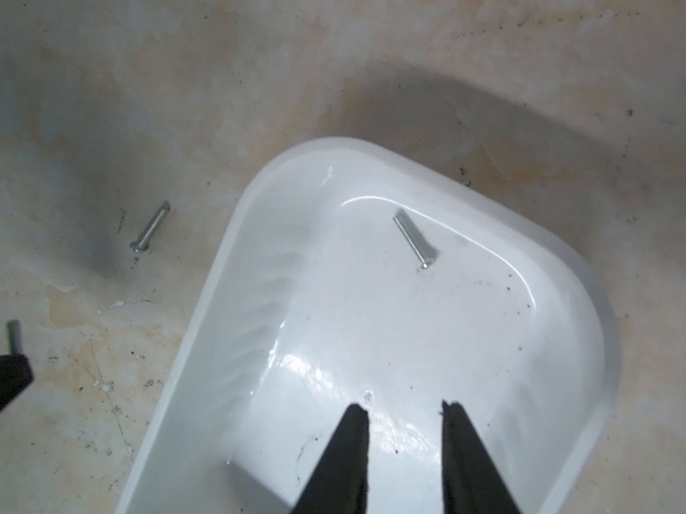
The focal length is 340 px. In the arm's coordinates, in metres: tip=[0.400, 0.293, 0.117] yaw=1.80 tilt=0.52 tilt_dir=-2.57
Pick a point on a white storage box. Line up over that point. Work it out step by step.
White storage box: pixel (419, 342)
Spot straight below the gripper: (419, 332)
Gap right in the image ≈ 0.001 m
Gap up in the image ≈ -0.006 m
Image right, in the arm's axes = (cos(yaw), sin(yaw)) = (cos(1.80), sin(1.80)) = (-0.227, 0.974)
Image up, in the arm's axes = (-sin(yaw), cos(yaw)) = (-0.974, -0.227)
Move = gap right × image right + gap up × image up = 0.001 × (-0.227, 0.974) + (-0.006) × (-0.974, -0.227) = (0.006, 0.002) m
New position = tip + move = (0.400, 0.293) + (0.006, 0.002) = (0.406, 0.295) m
Distance to move = √(0.006² + 0.002²) = 0.006 m
Lined up before moving (within 0.02 m)? 0.006 < 0.02, so yes
